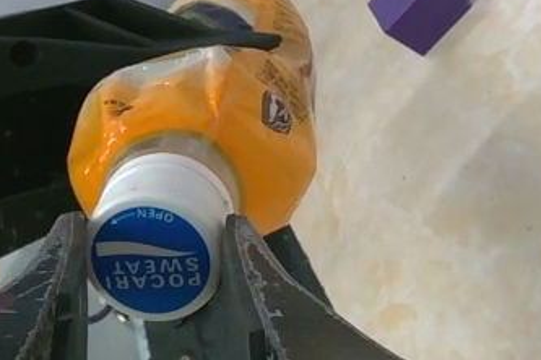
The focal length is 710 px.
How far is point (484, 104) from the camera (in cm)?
35.1
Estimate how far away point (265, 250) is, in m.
0.122
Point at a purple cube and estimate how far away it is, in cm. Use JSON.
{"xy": [418, 4], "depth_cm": 37.9}
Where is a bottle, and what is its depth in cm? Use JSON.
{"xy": [194, 138], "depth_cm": 17.1}
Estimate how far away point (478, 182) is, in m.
0.336
